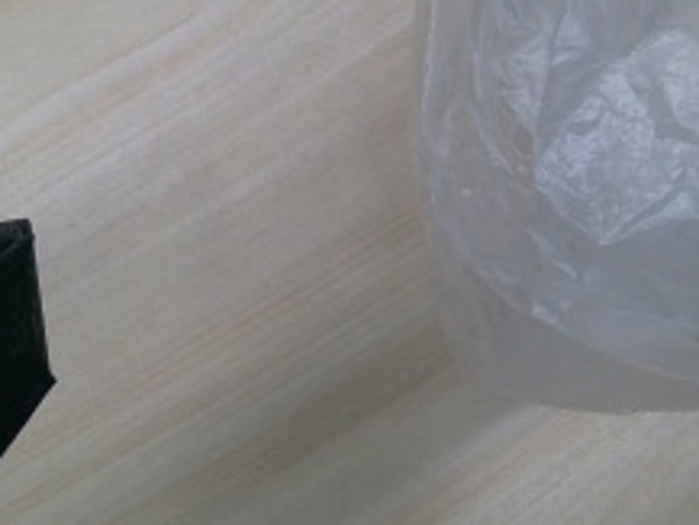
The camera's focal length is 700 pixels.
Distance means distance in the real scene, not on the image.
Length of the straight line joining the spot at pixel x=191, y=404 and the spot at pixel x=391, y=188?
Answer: 6.7 cm
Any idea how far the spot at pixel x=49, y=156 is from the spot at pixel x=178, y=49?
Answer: 4.0 cm
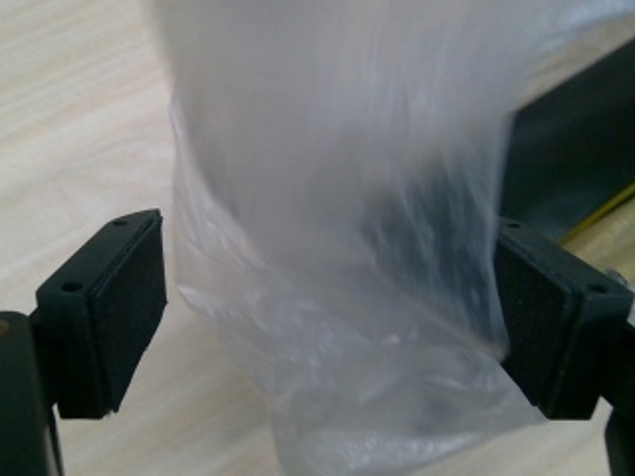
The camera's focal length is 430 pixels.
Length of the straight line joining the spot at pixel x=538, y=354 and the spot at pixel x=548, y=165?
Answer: 12.1 cm
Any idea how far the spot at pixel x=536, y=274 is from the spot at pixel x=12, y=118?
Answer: 23.1 cm
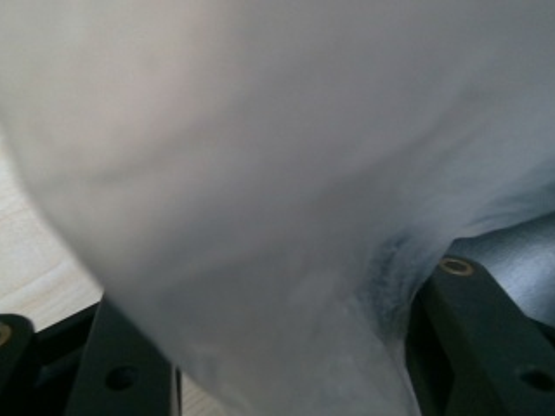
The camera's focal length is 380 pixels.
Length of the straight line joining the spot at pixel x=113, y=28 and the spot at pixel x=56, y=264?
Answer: 11.1 cm
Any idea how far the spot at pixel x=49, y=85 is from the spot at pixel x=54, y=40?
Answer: 2.3 cm
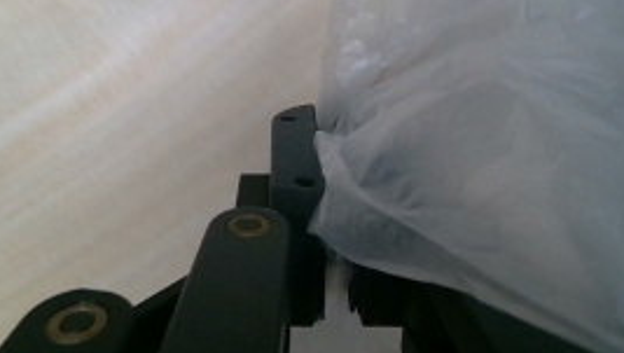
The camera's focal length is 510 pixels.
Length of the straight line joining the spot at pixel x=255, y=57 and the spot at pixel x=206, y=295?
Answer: 6.7 cm
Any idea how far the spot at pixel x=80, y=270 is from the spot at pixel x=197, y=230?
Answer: 2.9 cm
